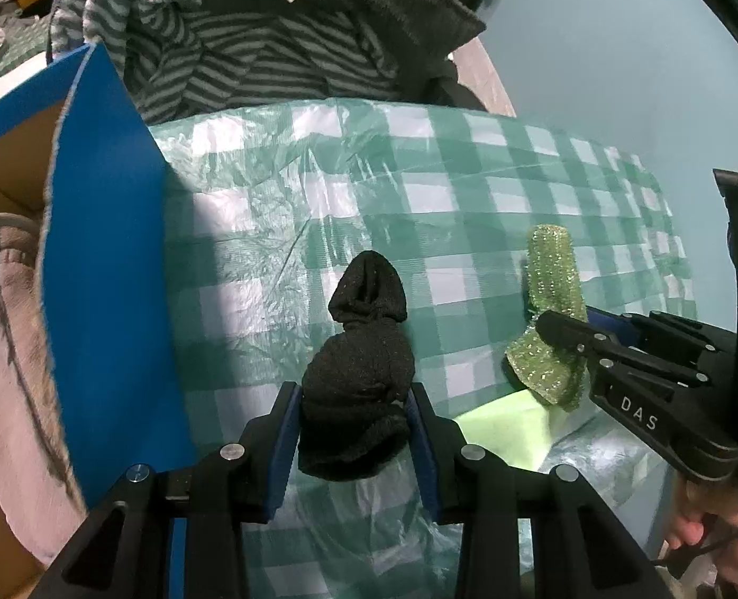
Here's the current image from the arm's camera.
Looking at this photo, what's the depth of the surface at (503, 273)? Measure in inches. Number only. 8.3
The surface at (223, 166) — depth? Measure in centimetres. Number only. 18.0
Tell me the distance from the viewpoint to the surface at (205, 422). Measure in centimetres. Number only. 15.4
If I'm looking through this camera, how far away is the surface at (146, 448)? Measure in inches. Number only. 3.6
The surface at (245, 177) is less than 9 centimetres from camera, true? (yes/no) no
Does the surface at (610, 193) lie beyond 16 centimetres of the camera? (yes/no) yes
